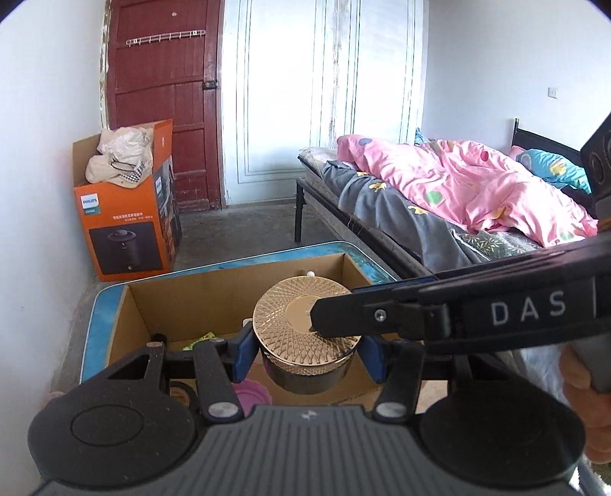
<question>Give a pixel on a patterned gold lid, and its distance along the optical axis in centimetres. It may not be in the frame, in which case answer can't see it.</question>
<answer>(302, 316), 13 cm</answer>
<question>Locate an orange carton and estimate the distance from the camera (centimetres). It may not be in the frame, in which case answer can't see it.</question>
<answer>(125, 229), 114 cm</answer>
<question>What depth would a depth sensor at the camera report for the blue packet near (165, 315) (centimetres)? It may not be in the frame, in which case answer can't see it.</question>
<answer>can't see it</answer>
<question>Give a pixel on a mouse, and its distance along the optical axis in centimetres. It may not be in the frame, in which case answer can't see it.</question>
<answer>can't see it</answer>
